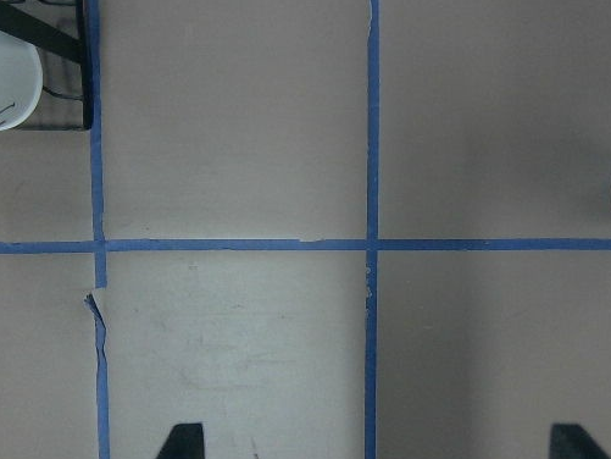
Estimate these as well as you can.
**The point at (210, 420) to the point at (422, 418), how far?
(A) 9.7 centimeters
(B) 19.3 centimeters
(C) 4.8 centimeters
(D) 2.4 centimeters**
B

**How far would I have to move to get from the point at (366, 46) to the point at (184, 60) in a straight line?
(A) 15.8 centimeters
(B) 9.1 centimeters**
A

**Find the distance between the point at (199, 164) and the camera.
(A) 107.5 centimeters
(B) 50.1 centimeters**
B

**please estimate depth for the point at (422, 418)
(A) 50.8 centimeters
(B) 189.6 centimeters
(C) 366.3 centimeters
(D) 98.1 centimeters**
A

**Compute the norm of the vector from the point at (235, 213) to the point at (199, 164).
(A) 5.3 centimeters
(B) 7.7 centimeters**
A

**How much distance separates the camera from the point at (210, 420)?
(A) 51.6 centimeters
(B) 98.3 centimeters**
A

**What's the z-distance of the point at (235, 213) from the camera?
(A) 50.3 centimeters
(B) 25.5 centimeters
(C) 12.9 centimeters**
A

**Tell me if the point at (366, 46) is nearer to the camera than 100 centimeters.
(A) No
(B) Yes**
B

